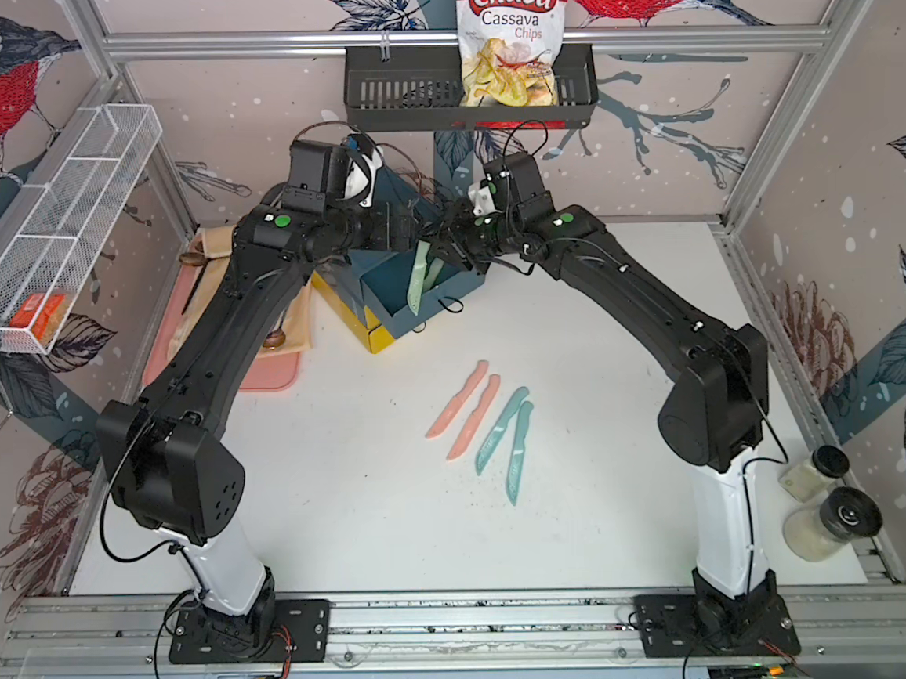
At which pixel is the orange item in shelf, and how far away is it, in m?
(45, 323), 0.668 m
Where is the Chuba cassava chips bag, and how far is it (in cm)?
(511, 1), 83.3 cm
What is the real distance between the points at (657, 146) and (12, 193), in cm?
111.5
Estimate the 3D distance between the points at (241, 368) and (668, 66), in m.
0.913
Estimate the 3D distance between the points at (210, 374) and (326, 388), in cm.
51.6
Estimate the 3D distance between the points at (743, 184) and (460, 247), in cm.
76.6
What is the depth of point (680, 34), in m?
0.966
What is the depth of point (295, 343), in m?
1.019
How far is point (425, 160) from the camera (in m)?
1.168
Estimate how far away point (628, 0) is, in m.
0.937
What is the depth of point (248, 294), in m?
0.522
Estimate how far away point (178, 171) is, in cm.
117.6
